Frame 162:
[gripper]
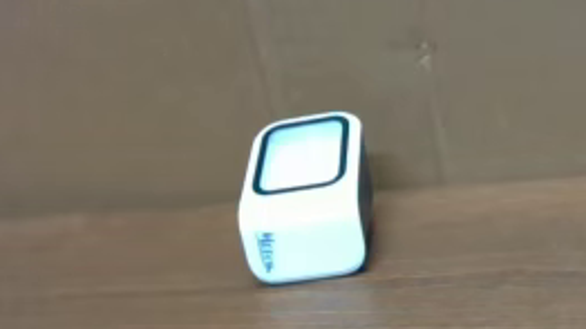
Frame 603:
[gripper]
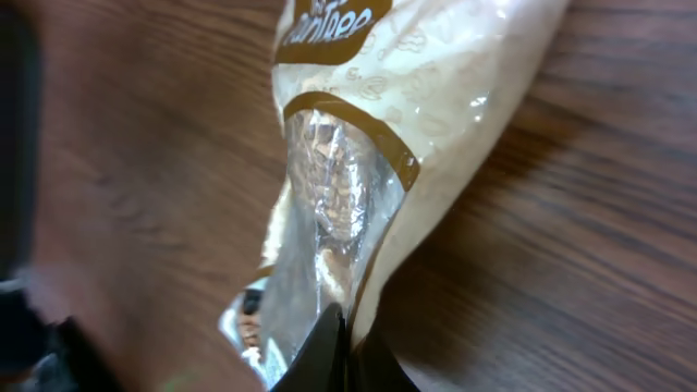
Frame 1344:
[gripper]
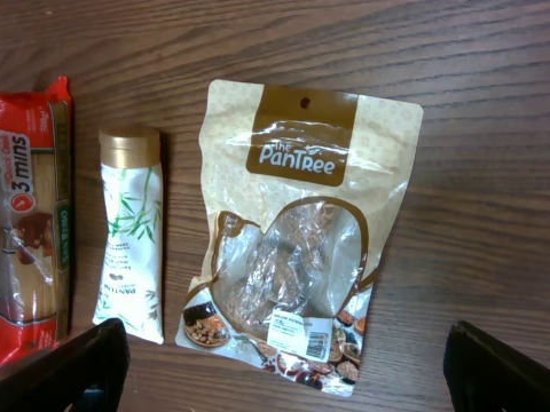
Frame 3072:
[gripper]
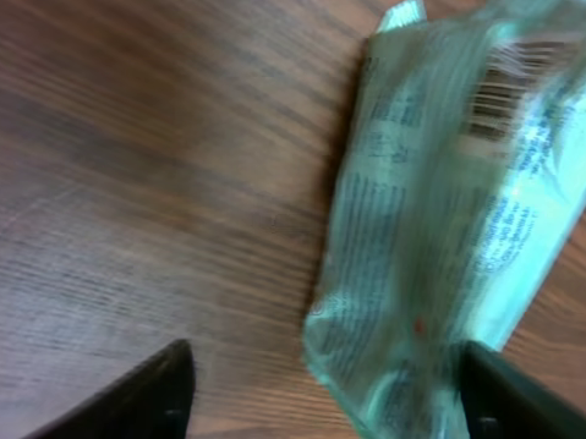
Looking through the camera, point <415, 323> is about 99 millimetres away.
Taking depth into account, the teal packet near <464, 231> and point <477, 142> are 20 millimetres apart.
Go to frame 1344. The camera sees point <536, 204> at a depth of 231 millimetres.
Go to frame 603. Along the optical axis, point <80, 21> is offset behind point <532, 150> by 185 millimetres.
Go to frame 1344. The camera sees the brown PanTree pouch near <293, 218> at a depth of 271 millimetres.
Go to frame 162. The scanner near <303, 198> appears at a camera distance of 531 millimetres.
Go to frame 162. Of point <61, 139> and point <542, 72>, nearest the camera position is point <542, 72>.
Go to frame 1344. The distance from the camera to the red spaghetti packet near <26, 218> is 357 millimetres.
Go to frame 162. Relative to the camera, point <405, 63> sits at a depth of 625 millimetres.
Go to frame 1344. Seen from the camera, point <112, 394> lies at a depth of 89 millimetres.
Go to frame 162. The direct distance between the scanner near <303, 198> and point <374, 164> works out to 160 millimetres.
